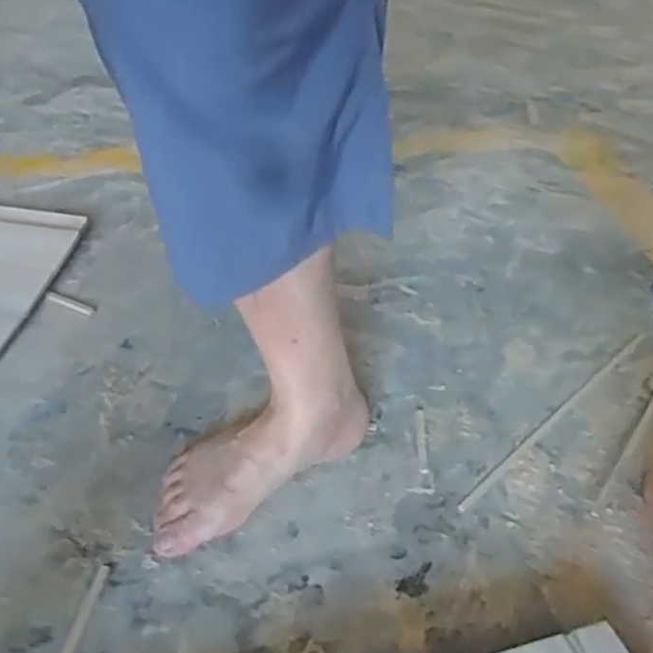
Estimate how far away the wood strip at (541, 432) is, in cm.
79.9
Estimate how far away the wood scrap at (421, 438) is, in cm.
76.9
